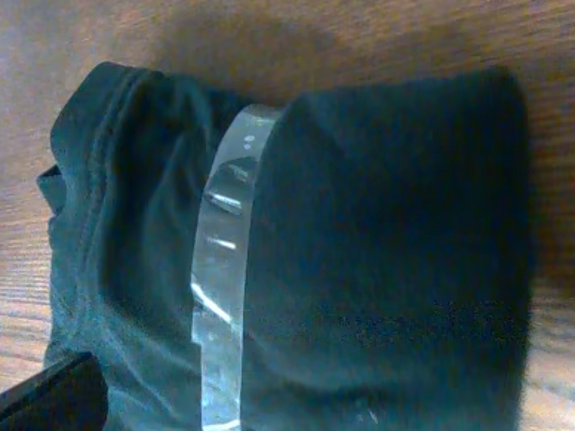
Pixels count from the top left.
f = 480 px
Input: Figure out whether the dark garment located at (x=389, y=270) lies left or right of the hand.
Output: right
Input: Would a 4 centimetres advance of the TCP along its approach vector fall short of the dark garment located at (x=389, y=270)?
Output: No.
